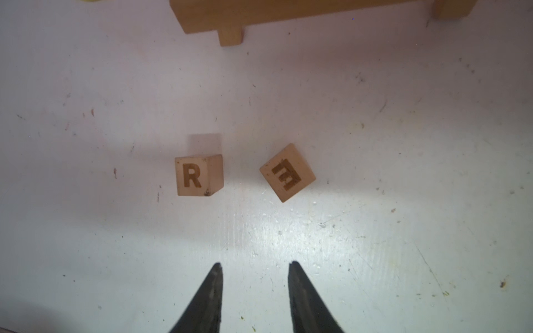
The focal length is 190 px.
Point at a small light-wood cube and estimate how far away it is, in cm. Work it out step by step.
Location: (287, 174)
Edge pixels: (269, 185), (304, 160)
Span in the image = sqrt((304 - 269)^2 + (185 - 160)^2) = 43 px
Physical span: about 3.1 cm
Depth = focal length * physical span / span in the image = 190 * 3.1 / 43 = 13.7 cm
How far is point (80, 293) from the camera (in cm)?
23.7
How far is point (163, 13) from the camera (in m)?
0.172
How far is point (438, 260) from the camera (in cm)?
14.9
